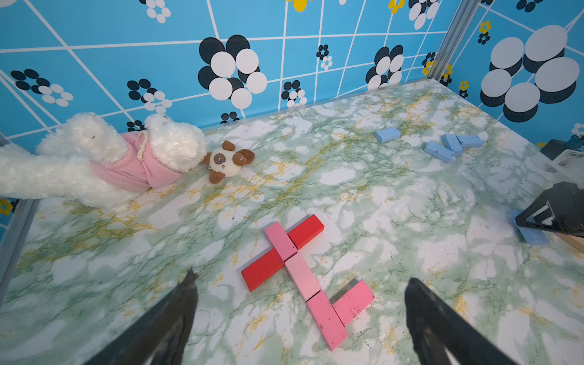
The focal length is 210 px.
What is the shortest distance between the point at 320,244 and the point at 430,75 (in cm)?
81.6

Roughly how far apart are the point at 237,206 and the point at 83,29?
0.388 metres

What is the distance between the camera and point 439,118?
0.600m

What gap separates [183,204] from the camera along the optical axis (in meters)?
0.419

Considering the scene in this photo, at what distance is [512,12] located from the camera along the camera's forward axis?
557 mm

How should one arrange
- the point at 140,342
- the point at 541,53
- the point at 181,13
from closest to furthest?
the point at 140,342 < the point at 181,13 < the point at 541,53

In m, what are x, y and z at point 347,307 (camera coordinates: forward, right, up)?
(0.317, 0.082, -0.168)

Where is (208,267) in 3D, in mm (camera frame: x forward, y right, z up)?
(355, -133, -127)

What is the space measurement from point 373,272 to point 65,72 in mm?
642

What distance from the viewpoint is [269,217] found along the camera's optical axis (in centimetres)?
41.2

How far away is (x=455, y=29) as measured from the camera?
0.679m

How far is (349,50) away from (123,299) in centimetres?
71.4

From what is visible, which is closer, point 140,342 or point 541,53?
point 140,342

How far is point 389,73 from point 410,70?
0.103 m

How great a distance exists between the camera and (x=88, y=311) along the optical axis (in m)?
0.316

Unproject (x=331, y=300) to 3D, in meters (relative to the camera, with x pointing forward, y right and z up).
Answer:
(0.334, 0.061, -0.167)

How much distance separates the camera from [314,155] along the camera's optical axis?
0.505 metres

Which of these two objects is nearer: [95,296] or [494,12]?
[95,296]

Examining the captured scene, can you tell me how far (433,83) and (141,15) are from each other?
0.850 meters

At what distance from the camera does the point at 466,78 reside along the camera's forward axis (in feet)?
2.344

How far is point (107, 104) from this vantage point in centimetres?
45.6

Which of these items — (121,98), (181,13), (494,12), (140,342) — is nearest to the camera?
(140,342)

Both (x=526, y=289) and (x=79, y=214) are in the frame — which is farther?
(x=79, y=214)
